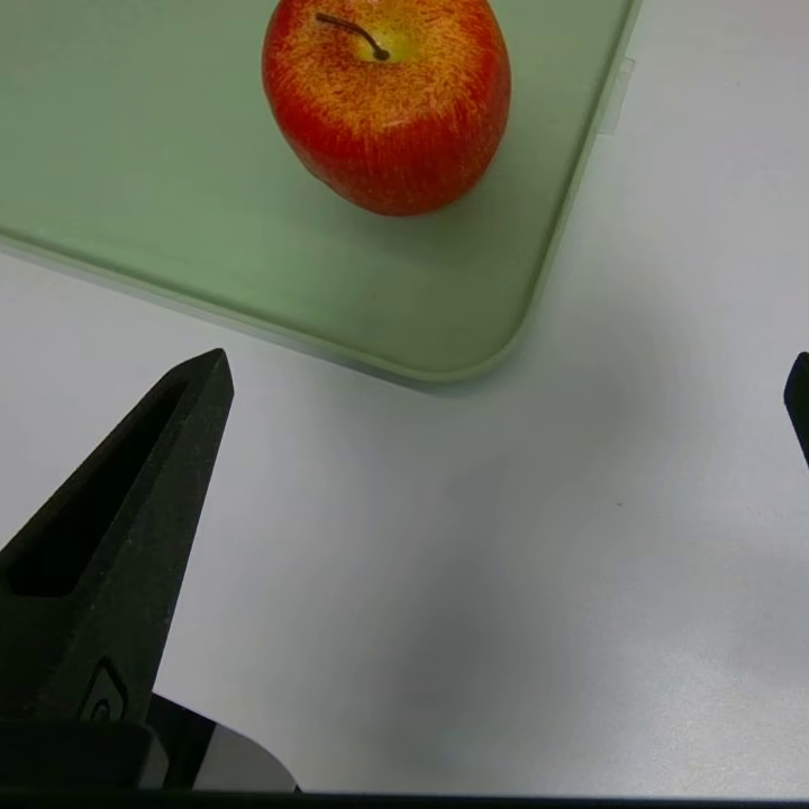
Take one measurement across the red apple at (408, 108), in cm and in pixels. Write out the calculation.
Real size ≈ 7.3 cm
Edge pixels: (271, 108), (508, 108)
Size in pixels = 508 - 271 = 237 px
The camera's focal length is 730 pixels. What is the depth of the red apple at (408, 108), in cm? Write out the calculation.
Depth = focal length * real size / size in pixels = 730 * 7.3 / 237 = 22.5 cm
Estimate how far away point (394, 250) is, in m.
0.28
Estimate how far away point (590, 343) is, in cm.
26.0
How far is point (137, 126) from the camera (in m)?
0.30
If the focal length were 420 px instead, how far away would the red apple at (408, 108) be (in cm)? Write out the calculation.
Depth = focal length * real size / size in pixels = 420 * 7.3 / 237 = 12.9 cm
